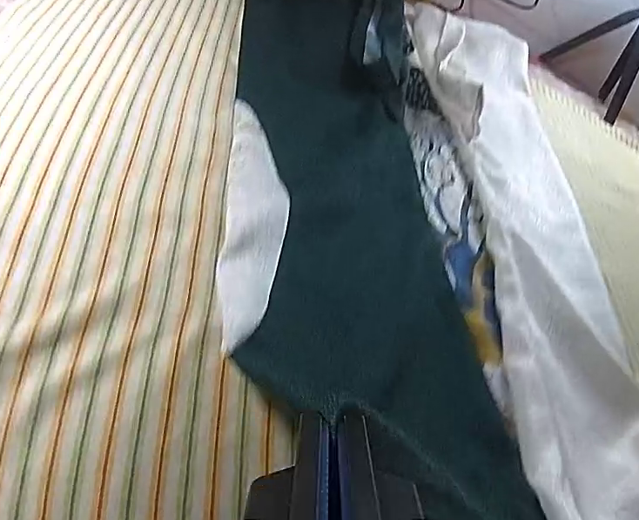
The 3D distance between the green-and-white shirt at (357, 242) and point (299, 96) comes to eleven centimetres.
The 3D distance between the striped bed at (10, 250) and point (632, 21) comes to seventy-one centimetres.
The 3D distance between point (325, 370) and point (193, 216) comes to nine centimetres.
